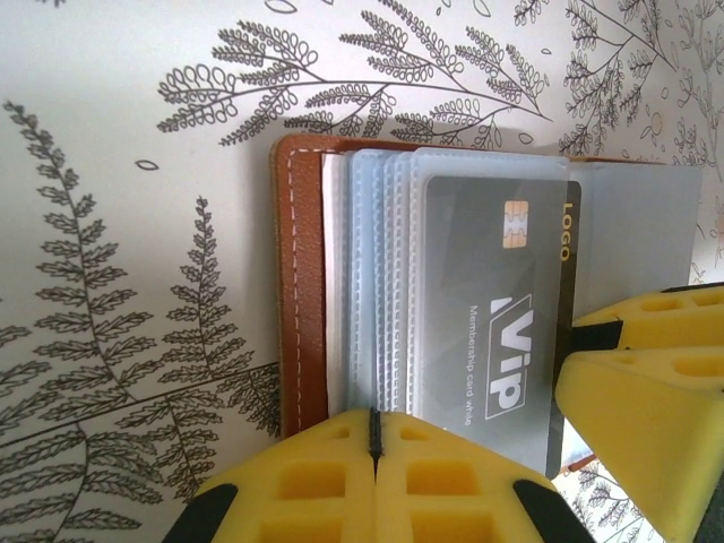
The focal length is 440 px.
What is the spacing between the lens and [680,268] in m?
0.157

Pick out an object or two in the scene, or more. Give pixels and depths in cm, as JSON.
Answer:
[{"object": "dark grey credit card", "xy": [498, 306], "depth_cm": 10.3}]

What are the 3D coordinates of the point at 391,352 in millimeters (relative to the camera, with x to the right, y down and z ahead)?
(5, 16, 91)

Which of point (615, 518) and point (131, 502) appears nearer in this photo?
point (131, 502)

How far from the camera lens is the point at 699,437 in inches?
3.14

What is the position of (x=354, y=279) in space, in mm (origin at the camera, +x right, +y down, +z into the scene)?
(-2, 2, 87)

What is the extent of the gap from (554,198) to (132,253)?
0.095 metres

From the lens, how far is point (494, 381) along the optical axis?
0.106 meters

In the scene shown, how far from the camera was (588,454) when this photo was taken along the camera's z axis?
0.459 feet

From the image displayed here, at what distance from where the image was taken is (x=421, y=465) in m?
0.070

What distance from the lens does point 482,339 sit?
102 mm

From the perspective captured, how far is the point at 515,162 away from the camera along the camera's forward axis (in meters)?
0.100

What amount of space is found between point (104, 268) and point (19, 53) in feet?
0.105

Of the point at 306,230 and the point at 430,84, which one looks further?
the point at 430,84

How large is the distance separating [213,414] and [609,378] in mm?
84

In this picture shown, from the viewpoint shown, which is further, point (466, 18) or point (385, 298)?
point (466, 18)

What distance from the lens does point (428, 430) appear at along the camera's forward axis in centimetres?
8.0

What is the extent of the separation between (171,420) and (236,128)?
2.11 inches
